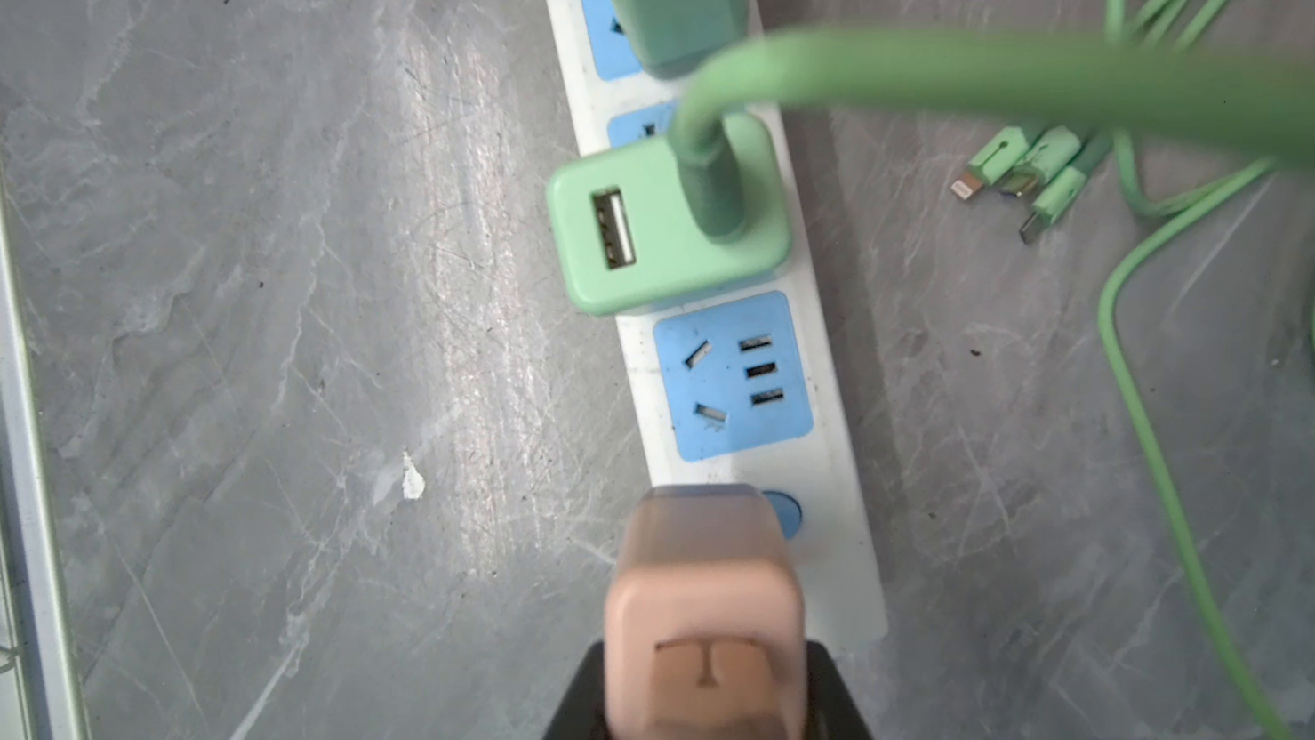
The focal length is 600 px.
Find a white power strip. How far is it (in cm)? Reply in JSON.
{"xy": [804, 468], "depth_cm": 14.9}
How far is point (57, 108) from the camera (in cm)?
18.9
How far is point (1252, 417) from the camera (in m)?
0.166
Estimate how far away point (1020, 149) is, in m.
0.161
